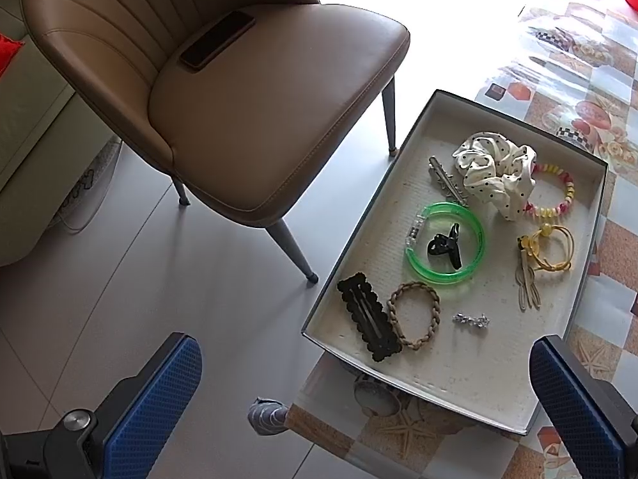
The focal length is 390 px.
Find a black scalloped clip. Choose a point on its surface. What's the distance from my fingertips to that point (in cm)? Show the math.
Where the fingertips would meet: at (362, 325), depth ≈ 13.1 cm
Black scalloped clip: at (364, 307), depth ≈ 35.2 cm
Forward = object depth - fingertip depth = 35.2 - 13.1 = 22.1 cm
Right of the fingertips ≈ 0.1 cm
Down from the fingertips ≈ 4.1 cm
Straight-line distance = √(forward² + right² + down²) = √(22.1² + 0.1² + 4.1²) = 22.5 cm
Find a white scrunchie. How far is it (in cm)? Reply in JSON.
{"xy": [495, 168], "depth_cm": 38.6}
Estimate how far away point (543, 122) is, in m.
0.433
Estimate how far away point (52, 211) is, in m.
0.956
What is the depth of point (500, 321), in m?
0.342
